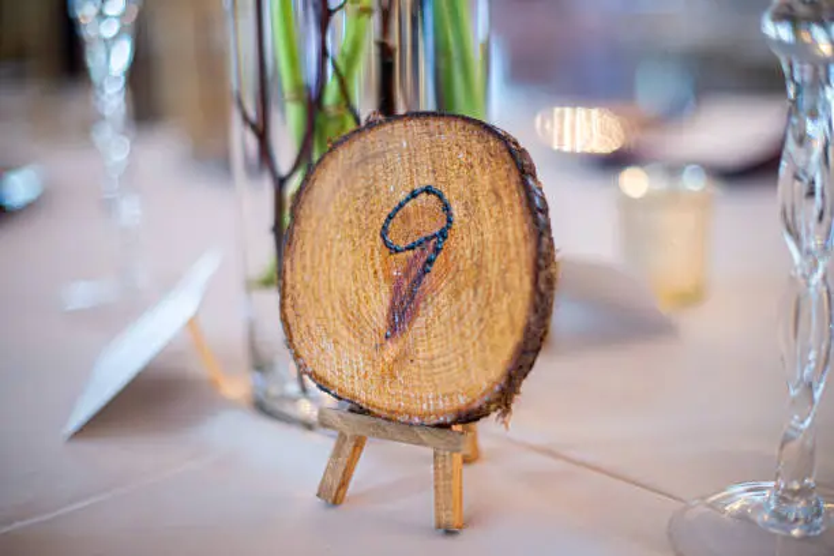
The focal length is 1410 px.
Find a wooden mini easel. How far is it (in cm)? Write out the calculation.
Location: (416, 435)
Opposite edges: (319, 424), (462, 472)
Size in pixels = √((462 - 319)² + (472 - 424)²) = 151 px
Actual size ≈ 5.3 cm
Distance = focal length · actual size / size in pixels = 1410 · 5.3 / 151 = 49.5 cm
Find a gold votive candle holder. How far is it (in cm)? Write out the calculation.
Location: (667, 229)
Opposite edges: (657, 165), (679, 307)
Size in pixels = √((679 - 657)² + (307 - 165)²) = 144 px
Actual size ≈ 7.3 cm
Distance = focal length · actual size / size in pixels = 1410 · 7.3 / 144 = 71.5 cm
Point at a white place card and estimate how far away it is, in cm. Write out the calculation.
Location: (142, 342)
Opposite edges: (63, 432), (220, 255)
Size in pixels = √((220 - 63)² + (432 - 255)²) = 237 px
Actual size ≈ 9.9 cm
Distance = focal length · actual size / size in pixels = 1410 · 9.9 / 237 = 58.9 cm
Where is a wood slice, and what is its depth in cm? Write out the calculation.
Location: (420, 269)
Opposite edges: (409, 421), (431, 113)
Size in pixels = √((431 - 409)² + (421 - 113)²) = 309 px
Actual size ≈ 10.6 cm
Distance = focal length · actual size / size in pixels = 1410 · 10.6 / 309 = 48.4 cm
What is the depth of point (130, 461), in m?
0.549
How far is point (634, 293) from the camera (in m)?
0.677
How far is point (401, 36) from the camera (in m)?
0.538
